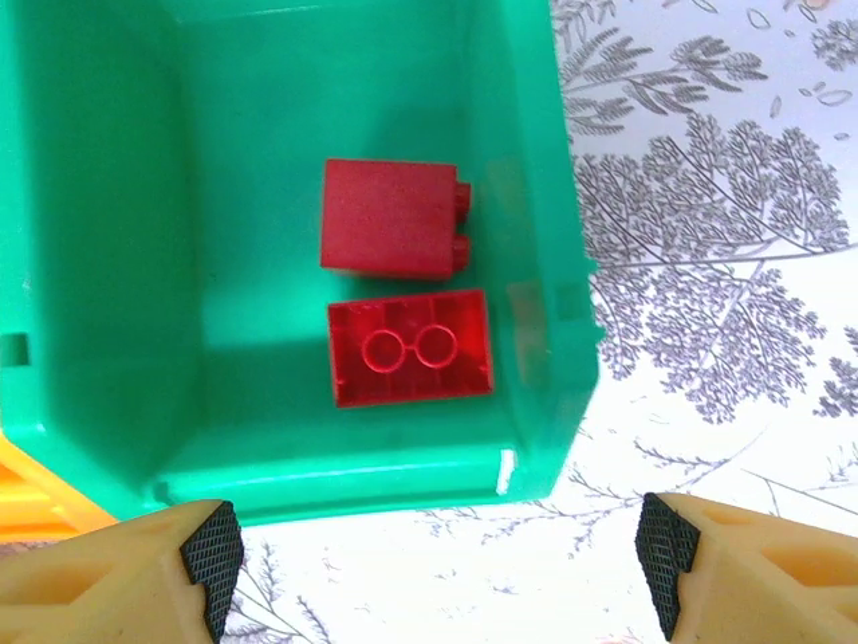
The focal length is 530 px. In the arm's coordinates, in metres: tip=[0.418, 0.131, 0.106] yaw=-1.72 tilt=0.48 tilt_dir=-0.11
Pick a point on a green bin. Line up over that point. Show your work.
Green bin: at (81, 269)
Where the gripper would land: (441, 463)
Error right in the picture ≈ -0.079 m
Error up in the picture ≈ 0.049 m
Picture right, in the arm's axes = (cos(yaw), sin(yaw)) = (cos(-1.72), sin(-1.72)) = (-0.149, -0.989)
Picture up, in the arm's axes = (-sin(yaw), cos(yaw)) = (0.989, -0.149)
Move = error right · picture right + error up · picture up = -0.079 · (-0.149, -0.989) + 0.049 · (0.989, -0.149) = (0.060, 0.071) m
New position = tip + move = (0.418, 0.131) + (0.060, 0.071) = (0.478, 0.202) m
Length of the move = √(0.060² + 0.071²) = 0.093 m
Lined up already (within 0.02 m)? 0.093 ≥ 0.02, so no
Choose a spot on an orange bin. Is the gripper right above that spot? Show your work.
Orange bin: at (20, 498)
Where the gripper would land: (441, 463)
Error right in the picture ≈ -0.115 m
Error up in the picture ≈ -0.009 m
Picture right, in the arm's axes = (cos(yaw), sin(yaw)) = (cos(-1.72), sin(-1.72)) = (-0.149, -0.989)
Picture up, in the arm's axes = (-sin(yaw), cos(yaw)) = (0.989, -0.149)
Move = error right · picture right + error up · picture up = -0.115 · (-0.149, -0.989) + (-0.009) · (0.989, -0.149) = (0.008, 0.115) m
New position = tip + move = (0.418, 0.131) + (0.008, 0.115) = (0.426, 0.246) m
Length of the move = √(0.008² + 0.115²) = 0.115 m
Lined up (within 0.02 m)? 0.115 ≥ 0.02, so no
